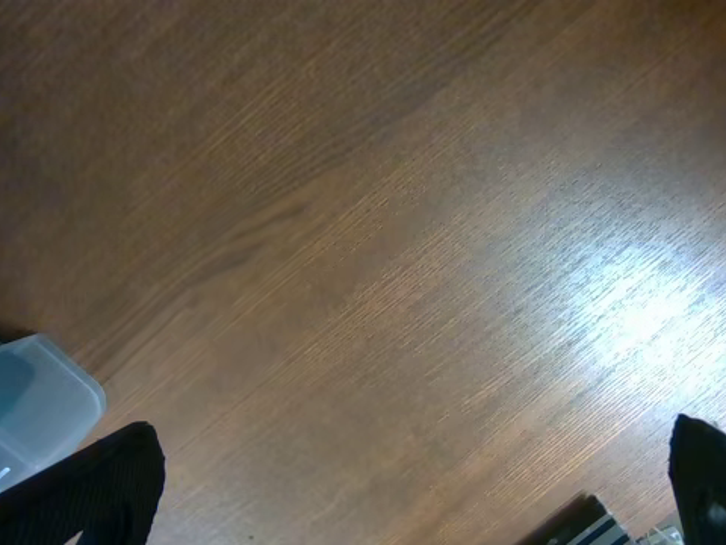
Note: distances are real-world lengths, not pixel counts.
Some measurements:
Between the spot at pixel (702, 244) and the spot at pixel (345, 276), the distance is 260 millimetres.
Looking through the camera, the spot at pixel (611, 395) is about 361 millimetres away.
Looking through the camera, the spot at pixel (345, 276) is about 341 millimetres away.
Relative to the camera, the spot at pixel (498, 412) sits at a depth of 362 millimetres.
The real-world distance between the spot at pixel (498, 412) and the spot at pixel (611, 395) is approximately 89 millimetres.
